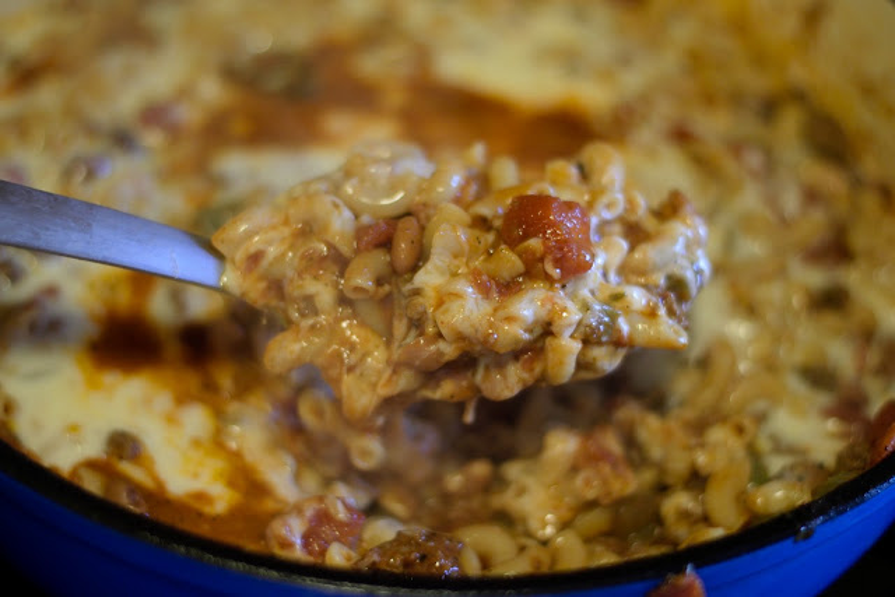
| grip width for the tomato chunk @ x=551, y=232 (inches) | 0.9 |
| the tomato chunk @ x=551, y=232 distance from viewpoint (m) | 0.281 |
